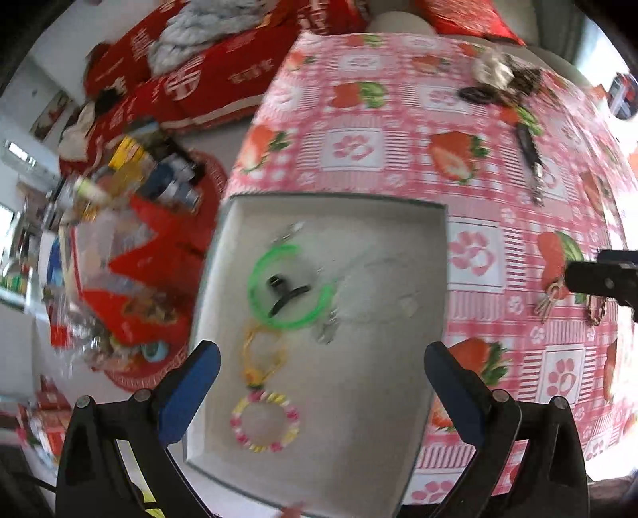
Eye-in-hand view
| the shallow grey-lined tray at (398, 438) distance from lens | 17 cm |
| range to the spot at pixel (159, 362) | 47 cm |
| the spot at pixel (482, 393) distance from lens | 6 cm |
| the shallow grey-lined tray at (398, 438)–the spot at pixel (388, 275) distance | 15 cm |
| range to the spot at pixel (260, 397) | 20 cm |
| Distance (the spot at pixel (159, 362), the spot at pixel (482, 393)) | 63 cm |
